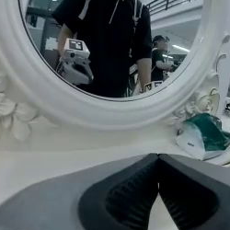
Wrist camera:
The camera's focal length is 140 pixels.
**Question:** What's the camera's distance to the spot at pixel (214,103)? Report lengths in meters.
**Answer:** approx. 0.361 meters

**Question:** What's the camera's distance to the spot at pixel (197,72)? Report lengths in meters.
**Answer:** approx. 0.290 meters

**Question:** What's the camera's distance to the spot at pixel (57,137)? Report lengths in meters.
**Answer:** approx. 0.259 meters

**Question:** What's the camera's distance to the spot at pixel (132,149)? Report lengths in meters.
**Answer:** approx. 0.300 meters

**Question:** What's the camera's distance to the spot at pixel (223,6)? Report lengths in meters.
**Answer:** approx. 0.232 meters

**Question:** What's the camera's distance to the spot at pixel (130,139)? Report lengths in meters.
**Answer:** approx. 0.304 meters

